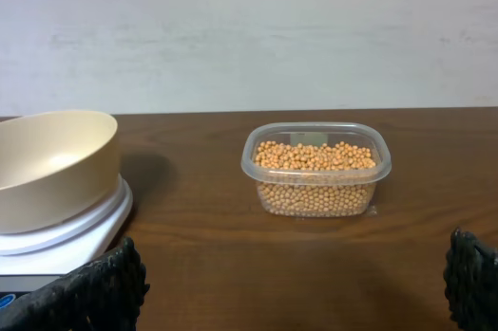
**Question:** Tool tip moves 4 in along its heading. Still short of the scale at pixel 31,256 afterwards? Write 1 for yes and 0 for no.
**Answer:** 1

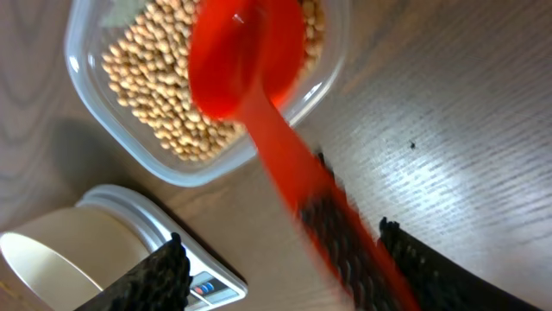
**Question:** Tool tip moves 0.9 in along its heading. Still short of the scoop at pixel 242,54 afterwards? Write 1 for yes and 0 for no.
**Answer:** 1

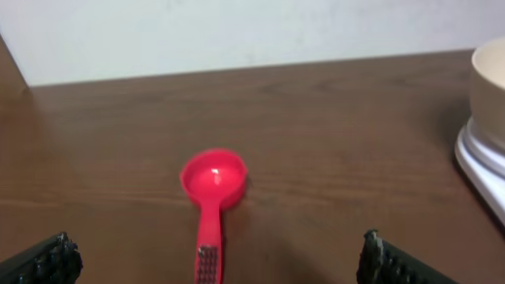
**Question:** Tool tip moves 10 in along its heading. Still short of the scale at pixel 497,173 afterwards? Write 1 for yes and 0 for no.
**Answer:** 0

